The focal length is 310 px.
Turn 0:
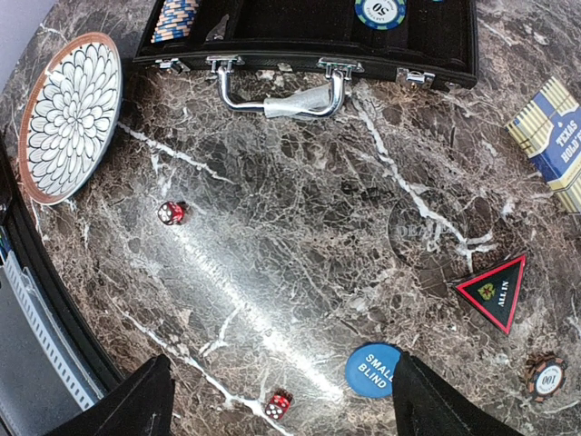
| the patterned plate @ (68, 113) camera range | 0.307 m |
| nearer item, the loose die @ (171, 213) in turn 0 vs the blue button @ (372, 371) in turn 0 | the blue button |
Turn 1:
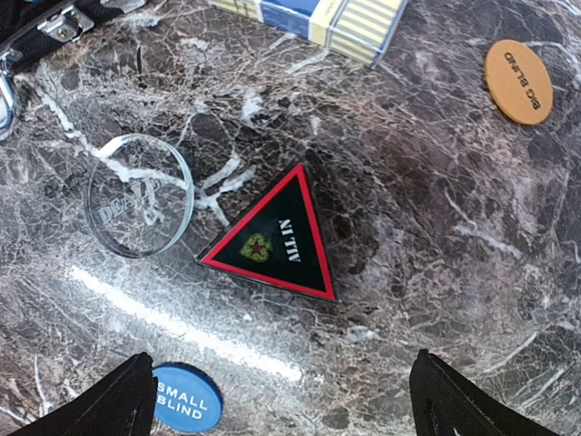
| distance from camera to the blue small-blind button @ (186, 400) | 0.148 m |
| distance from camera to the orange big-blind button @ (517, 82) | 0.123 m |
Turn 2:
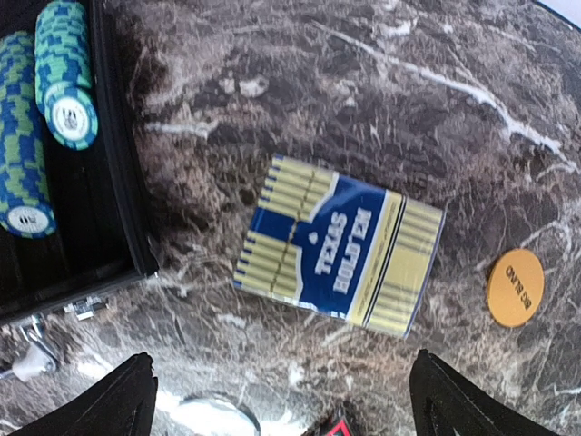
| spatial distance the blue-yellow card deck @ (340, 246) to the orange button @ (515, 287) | 0.122 m |
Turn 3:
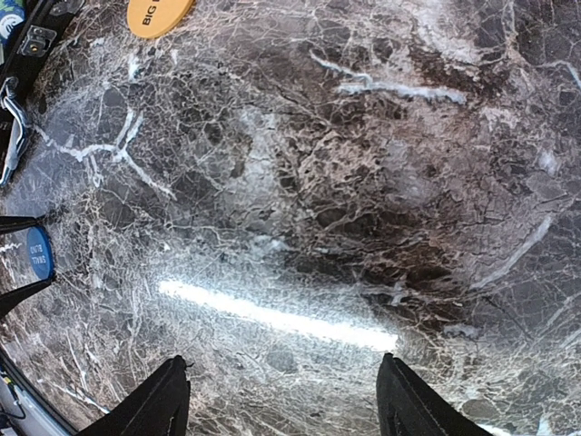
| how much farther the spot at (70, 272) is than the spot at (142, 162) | 0.047 m |
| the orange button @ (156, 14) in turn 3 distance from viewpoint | 0.129 m |
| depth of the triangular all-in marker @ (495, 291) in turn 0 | 0.185 m |
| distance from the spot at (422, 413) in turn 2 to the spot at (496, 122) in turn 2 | 0.178 m |
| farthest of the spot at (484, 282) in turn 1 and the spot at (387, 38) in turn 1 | the spot at (484, 282) in turn 1 |
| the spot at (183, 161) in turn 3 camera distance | 0.139 m |
